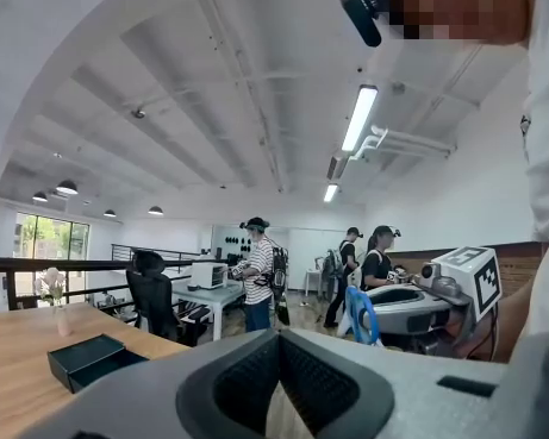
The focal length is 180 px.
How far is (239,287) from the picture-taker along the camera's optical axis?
2057 mm

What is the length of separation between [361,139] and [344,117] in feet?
1.771

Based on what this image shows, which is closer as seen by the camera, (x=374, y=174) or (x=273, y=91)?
(x=273, y=91)

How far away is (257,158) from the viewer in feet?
15.198

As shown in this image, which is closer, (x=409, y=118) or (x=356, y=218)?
(x=409, y=118)

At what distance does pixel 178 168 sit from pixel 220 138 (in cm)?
225.3

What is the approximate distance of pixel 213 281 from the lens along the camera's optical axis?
1.801 meters

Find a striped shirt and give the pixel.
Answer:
(259, 275)

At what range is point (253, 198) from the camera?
5.867 metres

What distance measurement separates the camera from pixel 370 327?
0.145 metres

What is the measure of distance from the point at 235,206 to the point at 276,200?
1370 mm

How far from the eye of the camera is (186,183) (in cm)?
604.2

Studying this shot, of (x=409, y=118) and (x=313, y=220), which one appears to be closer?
(x=409, y=118)

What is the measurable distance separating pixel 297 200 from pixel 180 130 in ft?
12.385

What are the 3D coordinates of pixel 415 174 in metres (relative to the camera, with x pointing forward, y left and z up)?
(3.046, -2.761, 0.968)

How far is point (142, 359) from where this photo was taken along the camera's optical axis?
405 mm

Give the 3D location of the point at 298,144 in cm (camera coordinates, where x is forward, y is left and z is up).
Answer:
(369.7, -49.5, 158.6)

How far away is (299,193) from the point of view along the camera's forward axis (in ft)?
18.957
